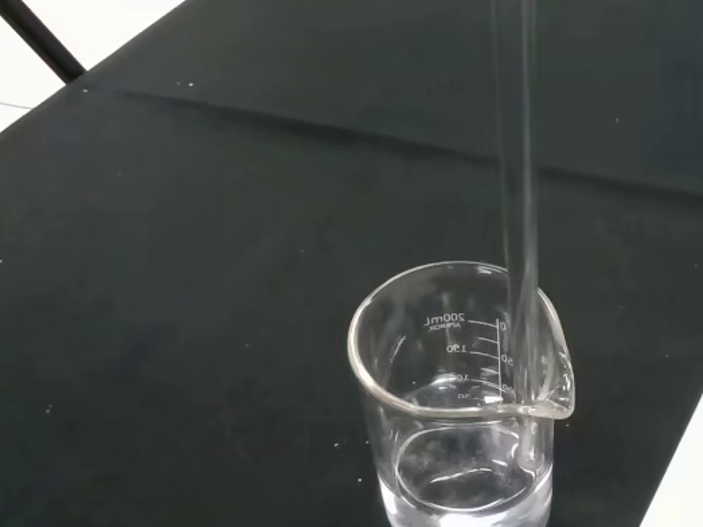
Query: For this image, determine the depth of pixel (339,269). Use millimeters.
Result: roughly 431 millimetres
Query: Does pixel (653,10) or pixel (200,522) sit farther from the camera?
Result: pixel (653,10)
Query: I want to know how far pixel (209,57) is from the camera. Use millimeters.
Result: roughly 626 millimetres
